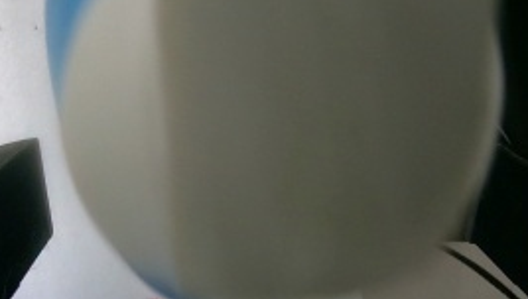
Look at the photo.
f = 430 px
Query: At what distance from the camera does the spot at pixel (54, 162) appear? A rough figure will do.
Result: 0.26 m
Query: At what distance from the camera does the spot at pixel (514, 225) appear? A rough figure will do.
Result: 0.09 m
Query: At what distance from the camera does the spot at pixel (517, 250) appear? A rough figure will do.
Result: 0.09 m
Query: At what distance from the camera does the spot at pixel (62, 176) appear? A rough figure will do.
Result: 0.27 m
